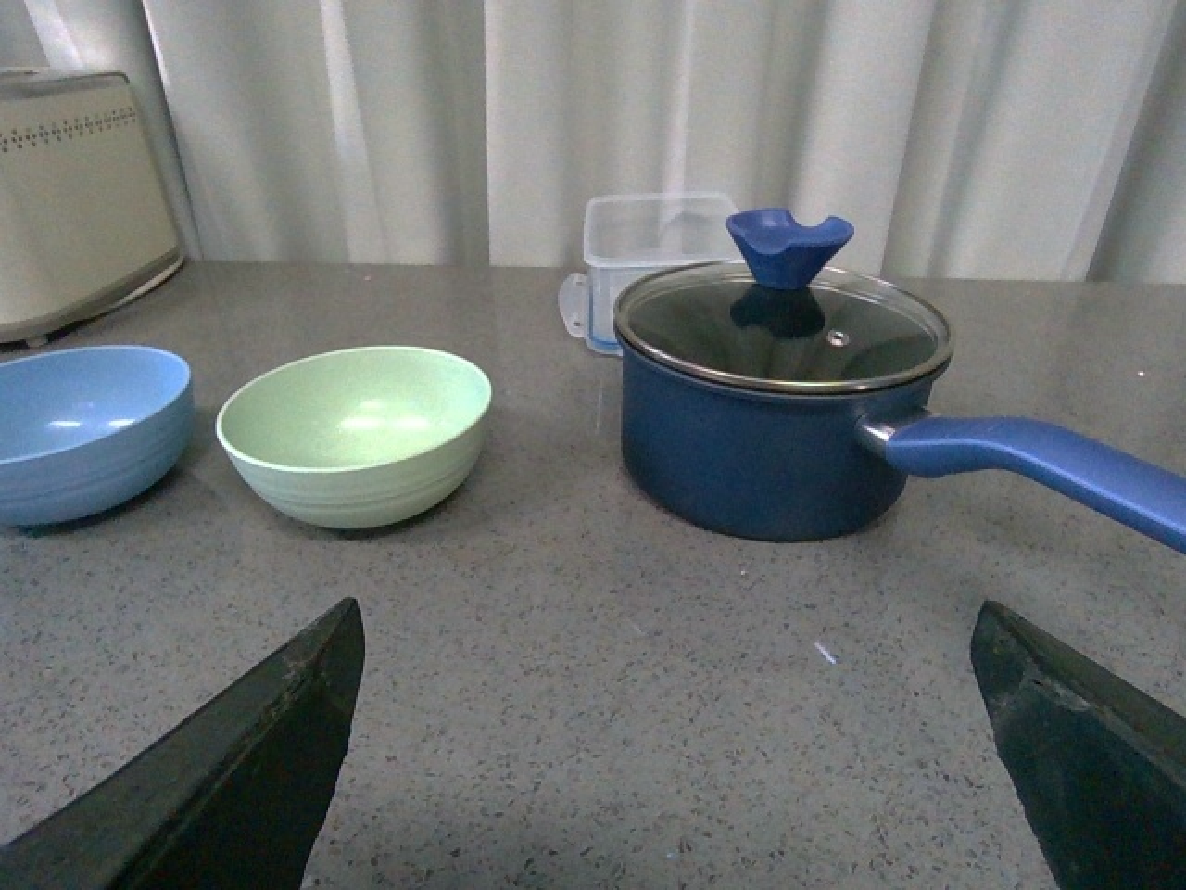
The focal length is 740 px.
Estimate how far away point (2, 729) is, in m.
0.27
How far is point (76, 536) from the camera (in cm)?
37.2
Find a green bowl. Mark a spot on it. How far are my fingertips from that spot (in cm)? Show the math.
Where the fingertips would meet: at (651, 619), depth ≈ 10.0 cm
Green bowl: at (360, 436), depth ≈ 43.3 cm
Ahead = object depth - fingertip depth = 43.3 - 10.0 = 33.3 cm
Right of the fingertips ≈ -14.5 cm
Down from the fingertips ≈ -3.3 cm
Straight-line distance = sqrt(ahead^2 + right^2 + down^2) = sqrt(33.3^2 + (-14.5)^2 + (-3.3)^2) = 36.5 cm
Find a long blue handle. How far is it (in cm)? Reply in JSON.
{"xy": [1142, 495], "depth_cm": 23.5}
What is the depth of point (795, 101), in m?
0.68
